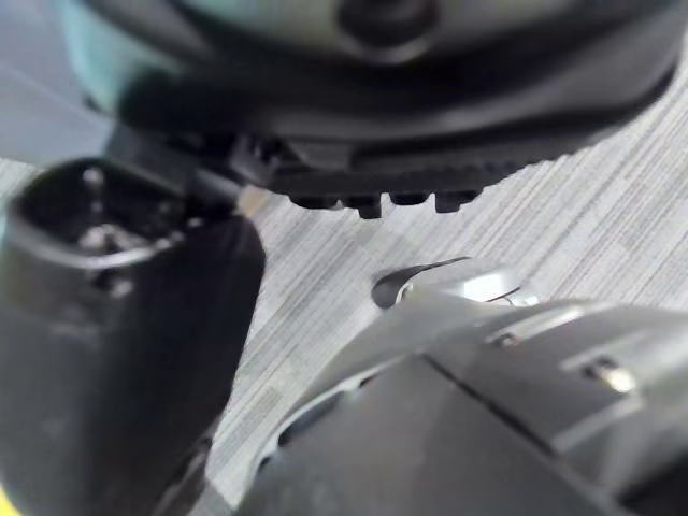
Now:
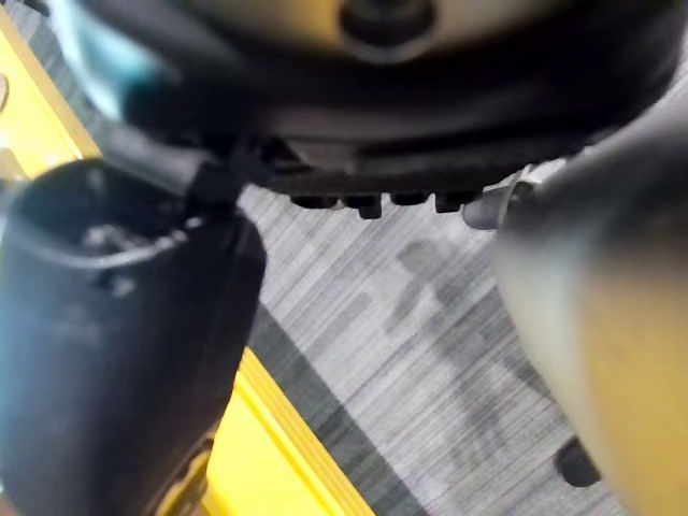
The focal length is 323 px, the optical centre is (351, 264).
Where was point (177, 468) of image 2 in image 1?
on the gripper
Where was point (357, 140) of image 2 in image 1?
on the gripper
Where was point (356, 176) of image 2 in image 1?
on the gripper
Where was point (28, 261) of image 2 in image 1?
moved
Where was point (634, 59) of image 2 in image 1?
on the gripper
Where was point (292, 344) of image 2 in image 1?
hidden
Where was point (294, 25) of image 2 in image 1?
moved
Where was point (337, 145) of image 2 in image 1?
on the gripper
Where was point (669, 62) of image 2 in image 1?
on the gripper
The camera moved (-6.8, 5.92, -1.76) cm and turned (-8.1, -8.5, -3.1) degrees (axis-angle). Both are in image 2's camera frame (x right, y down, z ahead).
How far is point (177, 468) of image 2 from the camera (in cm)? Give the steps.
In image 1: it moves with the camera, so can't triangulate
Depth by eye ≈ 6.1 cm
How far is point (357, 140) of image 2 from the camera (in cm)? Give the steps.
In image 1: it moves with the camera, so can't triangulate
Depth by eye ≈ 5.5 cm
